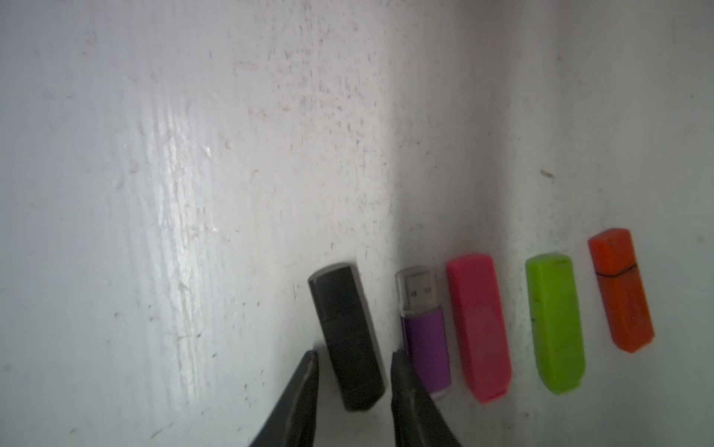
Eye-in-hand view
Find the left/right offset of the black usb drive at <346, 336> relative to the tips of the gripper. In millimeters, please.
=> 4 mm to the left
Along the gripper's pointing direction, how far is the fingertip plane from the orange at <620, 288> (millimeters)?
=> 30 mm
If I wanted my jaws lined up with the orange at <620, 288>, how far would I slide sideways (millimeters)?
=> 124 mm to the right
Given the wrist camera frame, should the end effector be moved up or down to point directly at the black usb drive at <346, 336>?
=> Up
